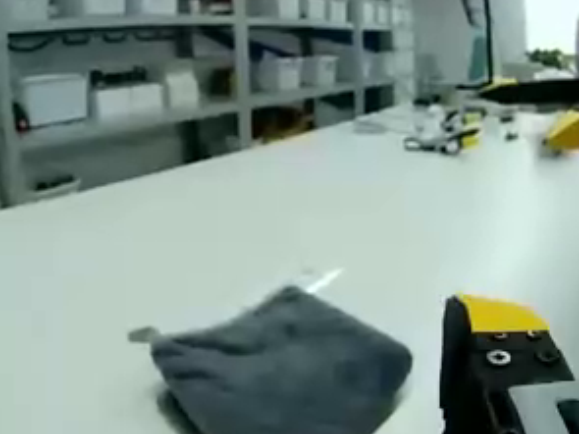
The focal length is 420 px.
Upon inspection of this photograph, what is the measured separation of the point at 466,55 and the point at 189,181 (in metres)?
5.168

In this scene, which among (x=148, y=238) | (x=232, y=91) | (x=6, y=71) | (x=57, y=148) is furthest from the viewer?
(x=232, y=91)

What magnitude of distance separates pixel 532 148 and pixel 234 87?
7.421ft

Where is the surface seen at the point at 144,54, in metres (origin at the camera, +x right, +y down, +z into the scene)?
(-1.035, -1.165, 2.704)

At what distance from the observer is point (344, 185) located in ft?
3.133

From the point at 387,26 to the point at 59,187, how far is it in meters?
3.648

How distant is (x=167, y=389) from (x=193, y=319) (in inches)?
4.87

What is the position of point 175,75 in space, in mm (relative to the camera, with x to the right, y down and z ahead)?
(-749, -935, 2580)

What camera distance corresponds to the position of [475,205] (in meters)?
0.814

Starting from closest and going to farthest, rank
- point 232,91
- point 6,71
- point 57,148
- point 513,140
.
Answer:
point 513,140
point 6,71
point 57,148
point 232,91

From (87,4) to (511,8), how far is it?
17.346 ft

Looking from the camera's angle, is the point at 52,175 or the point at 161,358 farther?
the point at 52,175

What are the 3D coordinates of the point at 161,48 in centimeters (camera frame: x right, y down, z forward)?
(-93.3, -124.6, 280.4)

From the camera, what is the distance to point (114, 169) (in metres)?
2.708

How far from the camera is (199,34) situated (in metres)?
3.011

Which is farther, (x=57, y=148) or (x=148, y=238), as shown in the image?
(x=57, y=148)

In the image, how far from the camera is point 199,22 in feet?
7.577

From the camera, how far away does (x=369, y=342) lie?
392mm

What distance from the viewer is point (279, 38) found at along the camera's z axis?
12.099 ft

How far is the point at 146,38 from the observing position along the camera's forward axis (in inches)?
105.31

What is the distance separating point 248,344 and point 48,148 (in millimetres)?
2443

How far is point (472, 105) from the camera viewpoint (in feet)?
5.530

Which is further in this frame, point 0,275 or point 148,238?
point 148,238
